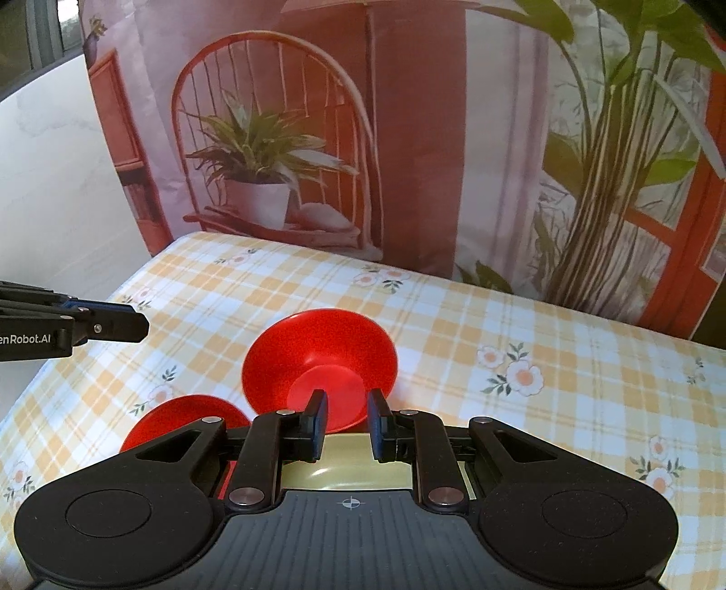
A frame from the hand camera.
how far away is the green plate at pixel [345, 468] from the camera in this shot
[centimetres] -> About 21.0 centimetres.
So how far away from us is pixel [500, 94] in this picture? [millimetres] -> Roughly 277 millimetres from the viewpoint.
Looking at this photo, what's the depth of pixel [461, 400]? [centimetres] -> Roughly 27.3 centimetres.
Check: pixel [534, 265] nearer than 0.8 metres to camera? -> Yes.
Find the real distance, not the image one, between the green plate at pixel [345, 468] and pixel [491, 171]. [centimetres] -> Roughly 34.9 centimetres.
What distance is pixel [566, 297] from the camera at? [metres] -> It's 0.397 metres away.
